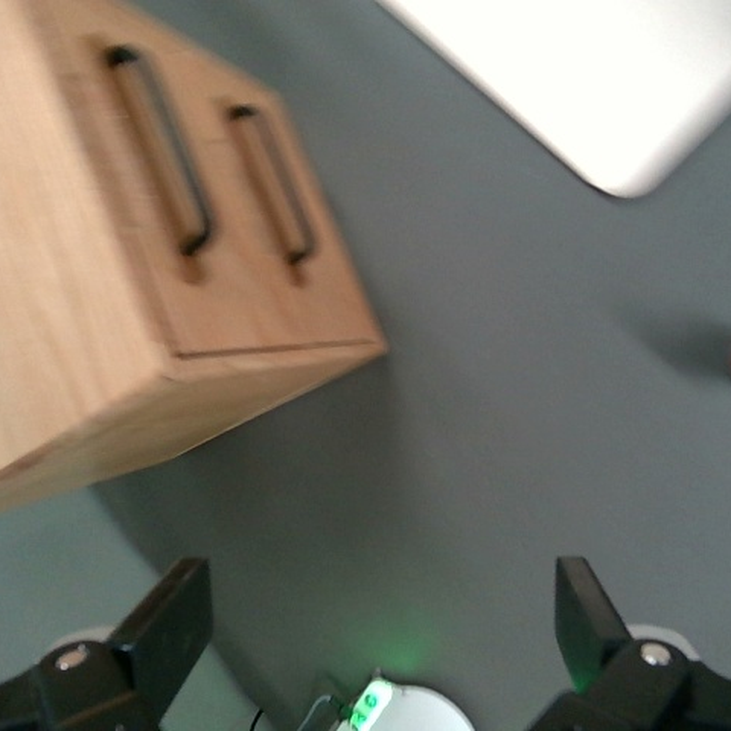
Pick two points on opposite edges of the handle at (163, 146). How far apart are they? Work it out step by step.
True size ≈ 15.8 cm
Endpoints: (125, 46), (201, 245)
Apparent size = √((201 − 125)² + (245 − 46)²) = 213 px
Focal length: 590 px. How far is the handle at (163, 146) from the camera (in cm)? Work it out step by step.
Depth = focal length × true size / apparent size = 590 × 15.8 / 213 = 43.8 cm
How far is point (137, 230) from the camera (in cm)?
39.4
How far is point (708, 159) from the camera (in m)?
0.54
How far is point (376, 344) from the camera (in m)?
0.66
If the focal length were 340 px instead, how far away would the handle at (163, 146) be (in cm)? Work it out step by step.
Depth = focal length × true size / apparent size = 340 × 15.8 / 213 = 25.2 cm
